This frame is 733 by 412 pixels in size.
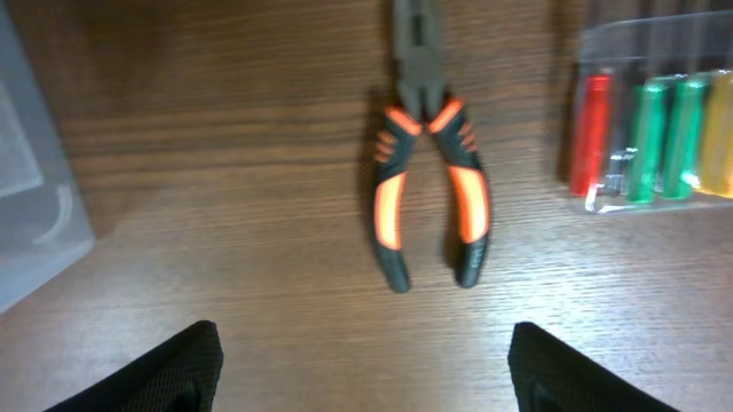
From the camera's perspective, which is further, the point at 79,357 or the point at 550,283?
the point at 79,357

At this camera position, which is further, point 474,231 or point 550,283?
point 550,283

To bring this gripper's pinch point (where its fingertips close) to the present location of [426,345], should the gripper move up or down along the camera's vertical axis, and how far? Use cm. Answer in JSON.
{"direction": "down", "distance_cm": 4.6}

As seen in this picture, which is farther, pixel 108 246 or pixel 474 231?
pixel 108 246

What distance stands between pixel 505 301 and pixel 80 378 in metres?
0.261

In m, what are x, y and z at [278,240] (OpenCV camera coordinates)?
(-0.044, 0.019, 0.196)

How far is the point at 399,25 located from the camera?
0.151m

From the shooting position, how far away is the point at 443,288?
20.2 centimetres

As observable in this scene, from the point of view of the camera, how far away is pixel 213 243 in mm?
198

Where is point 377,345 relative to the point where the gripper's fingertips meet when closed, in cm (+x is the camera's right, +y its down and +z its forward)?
(0.8, 4.6, 12.0)

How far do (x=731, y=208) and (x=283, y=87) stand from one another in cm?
22.8

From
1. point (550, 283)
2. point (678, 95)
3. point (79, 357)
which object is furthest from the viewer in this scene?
point (79, 357)

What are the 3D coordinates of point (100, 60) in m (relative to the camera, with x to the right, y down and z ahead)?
(-0.122, -0.067, 0.170)

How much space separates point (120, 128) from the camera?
0.180 meters

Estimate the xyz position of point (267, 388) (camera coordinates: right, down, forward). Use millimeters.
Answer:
(-59, 113, 227)

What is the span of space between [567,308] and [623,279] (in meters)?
0.032

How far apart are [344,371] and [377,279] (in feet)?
0.213

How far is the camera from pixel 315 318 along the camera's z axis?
0.210 m

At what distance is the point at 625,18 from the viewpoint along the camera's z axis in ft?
0.521

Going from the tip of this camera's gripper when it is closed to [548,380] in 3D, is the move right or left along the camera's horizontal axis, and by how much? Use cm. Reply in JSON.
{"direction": "right", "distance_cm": 3.8}

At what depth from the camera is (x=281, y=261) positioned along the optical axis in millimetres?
200

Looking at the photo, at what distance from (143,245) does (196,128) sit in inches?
2.86

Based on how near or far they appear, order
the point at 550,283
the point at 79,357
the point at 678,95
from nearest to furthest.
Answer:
the point at 678,95
the point at 550,283
the point at 79,357

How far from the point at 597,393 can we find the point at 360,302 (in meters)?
0.152

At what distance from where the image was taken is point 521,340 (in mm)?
89

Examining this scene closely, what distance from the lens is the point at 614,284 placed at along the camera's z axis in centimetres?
19.9

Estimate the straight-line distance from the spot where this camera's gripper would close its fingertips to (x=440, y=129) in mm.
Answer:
99
